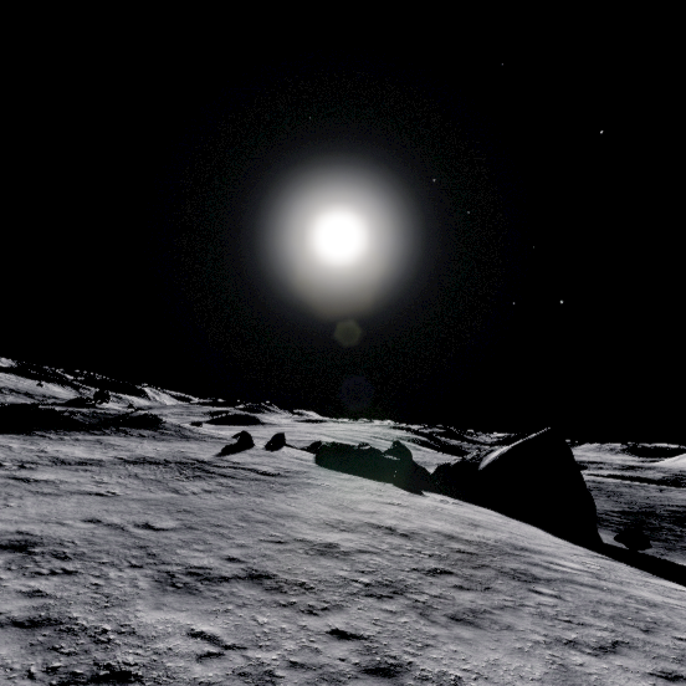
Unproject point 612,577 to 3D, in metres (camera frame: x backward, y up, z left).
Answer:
(-12.43, -7.76, -8.81)

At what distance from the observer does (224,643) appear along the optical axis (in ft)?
21.1

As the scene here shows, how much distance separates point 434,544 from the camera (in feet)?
43.4

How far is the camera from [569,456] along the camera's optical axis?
90.1 ft

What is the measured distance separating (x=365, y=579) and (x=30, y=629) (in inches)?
261

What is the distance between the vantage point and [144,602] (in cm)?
753

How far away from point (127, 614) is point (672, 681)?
9676mm

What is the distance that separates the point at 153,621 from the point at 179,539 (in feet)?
15.0

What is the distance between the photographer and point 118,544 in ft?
34.0

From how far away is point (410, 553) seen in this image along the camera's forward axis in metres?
12.0

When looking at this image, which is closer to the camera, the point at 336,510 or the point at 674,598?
the point at 674,598

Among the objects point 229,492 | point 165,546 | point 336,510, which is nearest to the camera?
point 165,546

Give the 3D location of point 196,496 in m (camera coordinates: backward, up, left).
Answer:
(-16.46, -6.57, 6.08)

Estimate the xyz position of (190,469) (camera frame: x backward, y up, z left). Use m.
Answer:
(-22.43, -7.36, 8.61)

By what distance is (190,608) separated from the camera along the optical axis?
24.5 ft

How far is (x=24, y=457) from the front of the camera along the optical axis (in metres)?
21.2

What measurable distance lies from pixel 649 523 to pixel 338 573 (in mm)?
52352

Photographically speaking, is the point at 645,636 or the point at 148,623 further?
the point at 645,636

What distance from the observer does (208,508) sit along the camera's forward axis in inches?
580

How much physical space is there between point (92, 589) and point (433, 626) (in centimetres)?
683

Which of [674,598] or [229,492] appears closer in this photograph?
[674,598]

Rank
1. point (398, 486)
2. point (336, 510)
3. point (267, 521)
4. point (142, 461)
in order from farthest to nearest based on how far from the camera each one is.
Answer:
point (398, 486), point (142, 461), point (336, 510), point (267, 521)

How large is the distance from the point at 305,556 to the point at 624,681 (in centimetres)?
735
